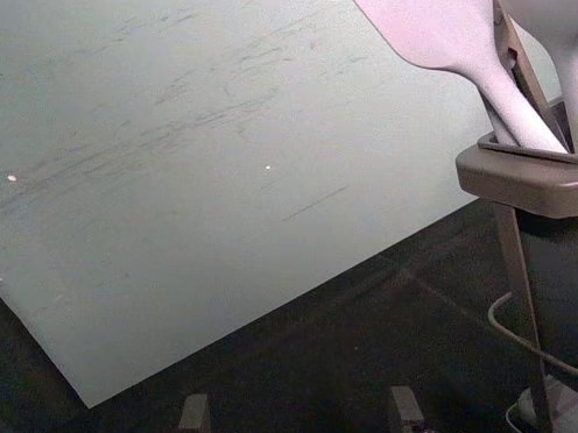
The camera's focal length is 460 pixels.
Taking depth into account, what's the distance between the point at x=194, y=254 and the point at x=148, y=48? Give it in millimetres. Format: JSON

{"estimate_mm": 306}

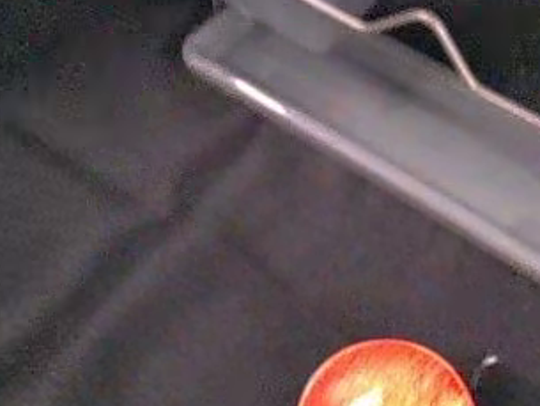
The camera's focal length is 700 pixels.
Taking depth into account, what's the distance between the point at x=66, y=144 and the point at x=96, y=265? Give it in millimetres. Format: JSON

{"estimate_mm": 66}

